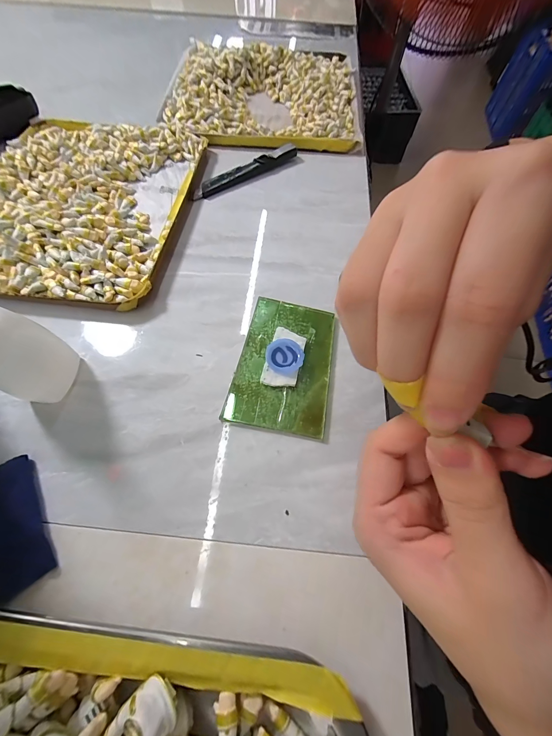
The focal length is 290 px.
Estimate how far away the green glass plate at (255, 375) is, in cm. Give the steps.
Edge pixels: (296, 305), (270, 431)
Actual size ≈ 9.5 cm
Size in pixels = sqrt((296 - 270)^2 + (431 - 305)^2) = 129 px
Depth = focal length * actual size / size in pixels = 290 * 9.5 / 129 = 21.4 cm
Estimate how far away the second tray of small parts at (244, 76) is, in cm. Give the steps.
Edge pixels: (164, 100), (357, 112)
Actual size ≈ 24.8 cm
Size in pixels = sqrt((357 - 164)^2 + (112 - 100)^2) = 193 px
Depth = focal length * actual size / size in pixels = 290 * 24.8 / 193 = 37.3 cm
